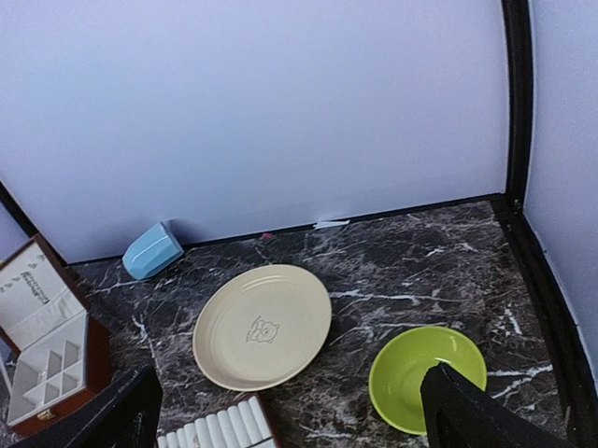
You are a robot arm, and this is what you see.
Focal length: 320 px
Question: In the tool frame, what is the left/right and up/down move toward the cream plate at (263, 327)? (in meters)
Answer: left: 0.039 meters / down: 0.226 meters

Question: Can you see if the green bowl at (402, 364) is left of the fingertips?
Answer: no

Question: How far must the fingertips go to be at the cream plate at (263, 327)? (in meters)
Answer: about 0.349 meters

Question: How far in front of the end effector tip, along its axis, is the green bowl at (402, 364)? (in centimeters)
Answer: about 14.7 centimeters

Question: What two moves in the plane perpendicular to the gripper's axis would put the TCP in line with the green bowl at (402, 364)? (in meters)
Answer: right: 0.117 meters / down: 0.175 meters

